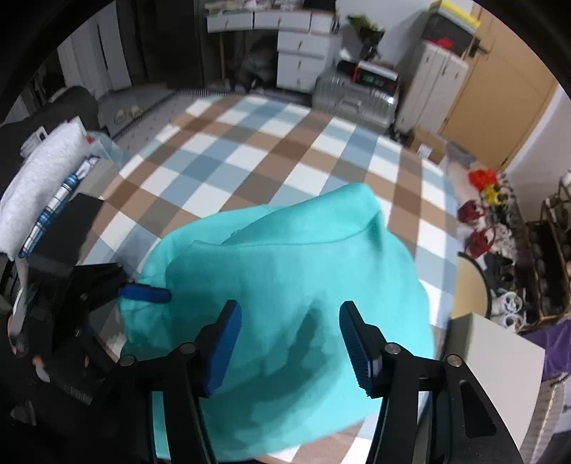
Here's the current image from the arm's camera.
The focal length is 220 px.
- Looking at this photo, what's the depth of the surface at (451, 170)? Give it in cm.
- It's roughly 111.1 cm from the lens.
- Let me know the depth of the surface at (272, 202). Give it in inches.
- Approximately 13.1 in.
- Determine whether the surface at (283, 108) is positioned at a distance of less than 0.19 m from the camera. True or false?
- false
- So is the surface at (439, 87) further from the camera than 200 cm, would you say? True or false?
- false
